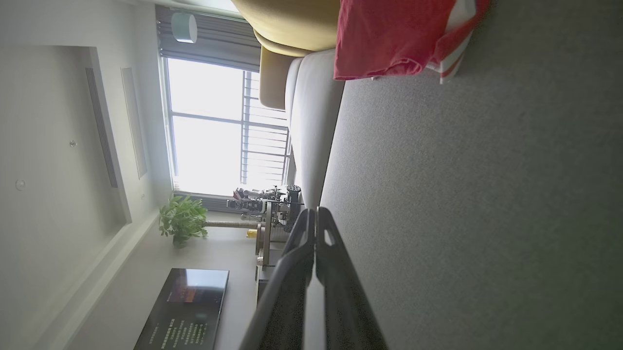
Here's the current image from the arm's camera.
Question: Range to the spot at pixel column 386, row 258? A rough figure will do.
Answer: About 229 millimeters from the camera.

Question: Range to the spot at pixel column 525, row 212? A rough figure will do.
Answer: About 121 millimeters from the camera.

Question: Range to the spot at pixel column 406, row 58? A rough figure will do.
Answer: About 168 millimeters from the camera.

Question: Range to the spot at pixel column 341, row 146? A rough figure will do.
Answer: About 378 millimeters from the camera.

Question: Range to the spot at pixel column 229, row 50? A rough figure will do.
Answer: About 3195 millimeters from the camera.

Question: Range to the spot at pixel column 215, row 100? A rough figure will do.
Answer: About 3554 millimeters from the camera.

